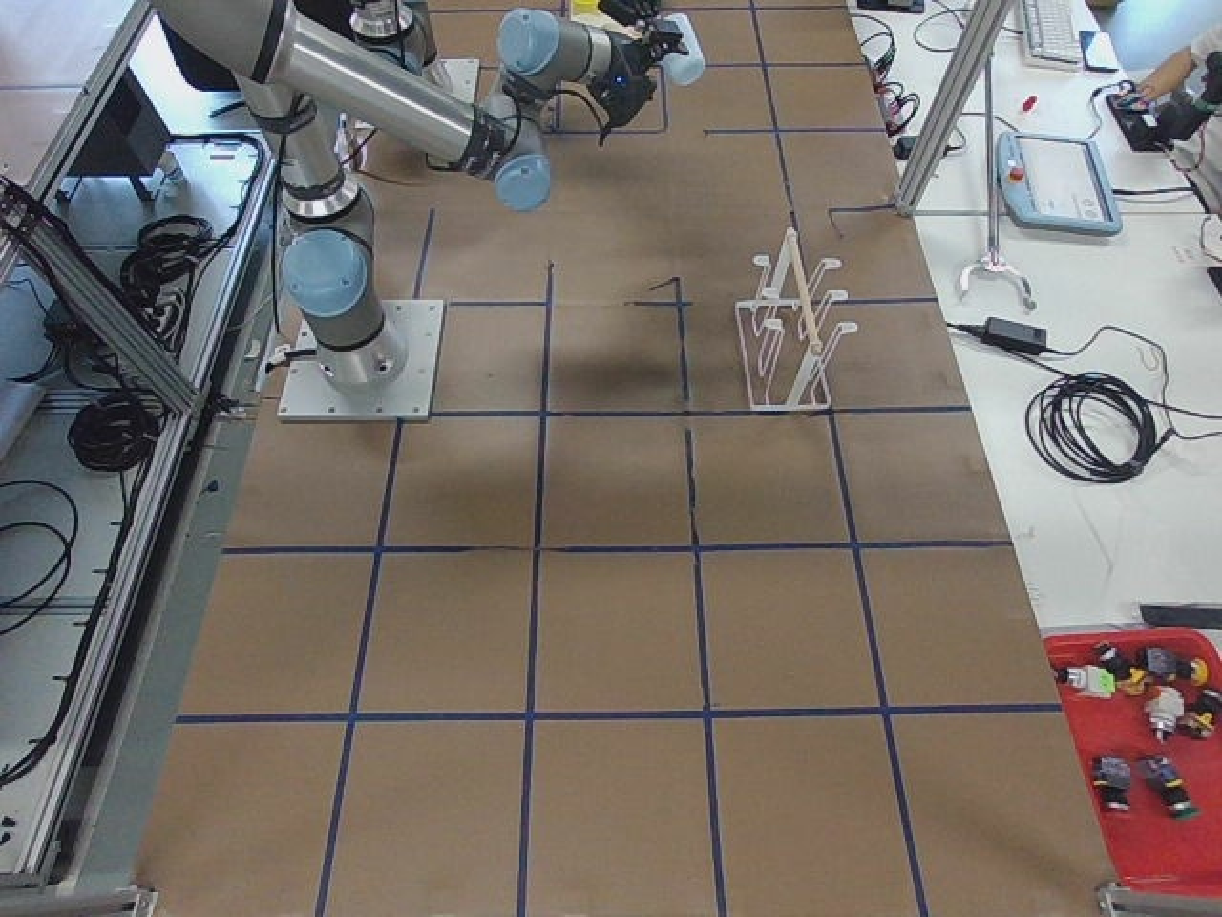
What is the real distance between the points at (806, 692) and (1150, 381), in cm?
92.1
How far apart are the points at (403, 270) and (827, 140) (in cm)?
93.6
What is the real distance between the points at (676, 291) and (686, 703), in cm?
73.0
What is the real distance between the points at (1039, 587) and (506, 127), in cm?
103.9
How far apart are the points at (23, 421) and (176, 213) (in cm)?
83.8
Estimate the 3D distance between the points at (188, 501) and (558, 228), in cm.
138.4
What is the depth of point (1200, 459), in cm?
119.5
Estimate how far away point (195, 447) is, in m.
2.05
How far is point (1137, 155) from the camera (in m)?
1.59
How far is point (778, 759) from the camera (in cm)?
91.4
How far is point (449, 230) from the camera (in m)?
1.39
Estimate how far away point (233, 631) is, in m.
1.00
